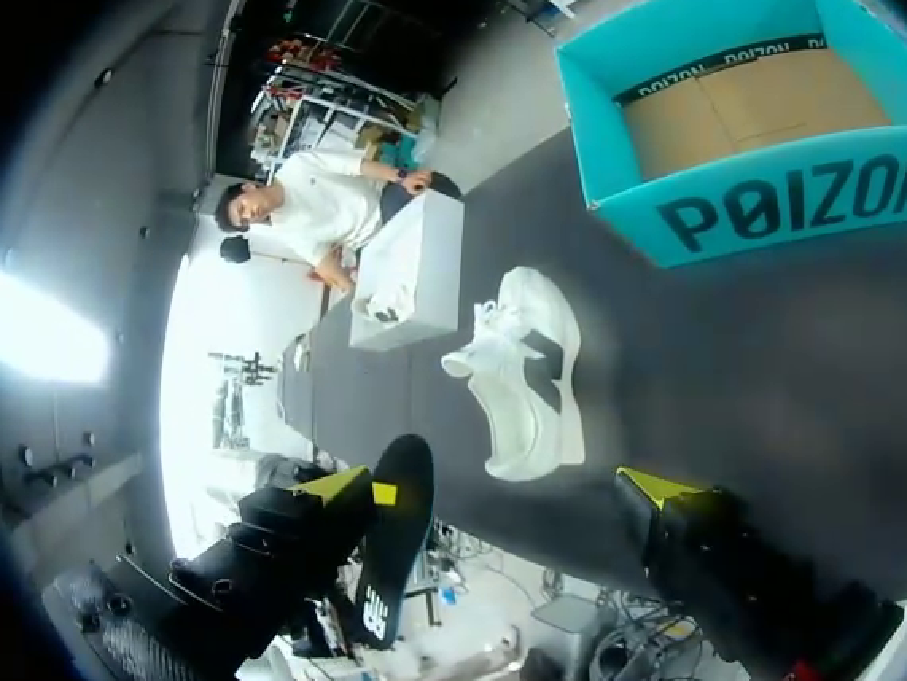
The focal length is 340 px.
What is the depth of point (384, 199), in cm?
135.9
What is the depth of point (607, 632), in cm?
86.2
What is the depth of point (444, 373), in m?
0.66
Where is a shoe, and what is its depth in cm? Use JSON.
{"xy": [524, 373], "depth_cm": 38.4}
